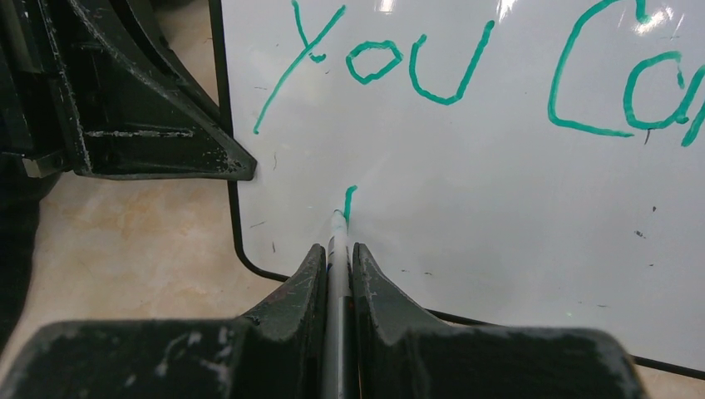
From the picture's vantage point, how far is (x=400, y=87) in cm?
16.4

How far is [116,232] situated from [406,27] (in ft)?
0.831

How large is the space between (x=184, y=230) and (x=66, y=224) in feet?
0.306

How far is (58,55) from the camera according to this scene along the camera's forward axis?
6.32 inches

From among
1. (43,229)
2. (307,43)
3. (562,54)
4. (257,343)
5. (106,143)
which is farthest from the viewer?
(43,229)

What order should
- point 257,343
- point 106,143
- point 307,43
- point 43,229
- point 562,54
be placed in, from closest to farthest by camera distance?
1. point 257,343
2. point 562,54
3. point 307,43
4. point 106,143
5. point 43,229

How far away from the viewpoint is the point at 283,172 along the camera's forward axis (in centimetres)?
20.1

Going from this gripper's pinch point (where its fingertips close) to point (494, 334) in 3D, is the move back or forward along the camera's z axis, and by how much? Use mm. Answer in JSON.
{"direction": "back", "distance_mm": 115}

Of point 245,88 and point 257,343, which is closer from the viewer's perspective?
point 257,343

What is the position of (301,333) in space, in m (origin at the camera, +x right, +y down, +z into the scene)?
(-0.009, 0.023, 0.062)

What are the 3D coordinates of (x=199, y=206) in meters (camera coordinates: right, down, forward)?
(-0.118, 0.003, 0.277)

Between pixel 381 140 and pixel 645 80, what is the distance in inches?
4.34

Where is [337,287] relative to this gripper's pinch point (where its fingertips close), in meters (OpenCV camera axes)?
(-0.001, 0.007, -0.034)

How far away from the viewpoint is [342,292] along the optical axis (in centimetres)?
11.2

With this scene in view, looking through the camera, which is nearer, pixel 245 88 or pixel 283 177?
pixel 245 88

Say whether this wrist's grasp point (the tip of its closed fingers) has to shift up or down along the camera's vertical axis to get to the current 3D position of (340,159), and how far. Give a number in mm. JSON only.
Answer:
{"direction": "up", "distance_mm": 43}

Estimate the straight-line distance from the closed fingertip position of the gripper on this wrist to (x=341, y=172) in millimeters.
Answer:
57

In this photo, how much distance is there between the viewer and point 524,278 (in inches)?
7.80

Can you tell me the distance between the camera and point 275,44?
0.166 meters

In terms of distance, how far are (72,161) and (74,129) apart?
0.056 ft

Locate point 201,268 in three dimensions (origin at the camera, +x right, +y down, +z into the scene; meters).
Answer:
(-0.109, 0.048, 0.258)

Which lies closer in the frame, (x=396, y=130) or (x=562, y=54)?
(x=562, y=54)

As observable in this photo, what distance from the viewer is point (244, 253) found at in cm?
23.7

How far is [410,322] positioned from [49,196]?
12.97 inches

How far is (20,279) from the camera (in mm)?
253

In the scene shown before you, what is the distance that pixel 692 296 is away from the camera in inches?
7.10

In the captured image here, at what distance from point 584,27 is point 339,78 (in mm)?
101
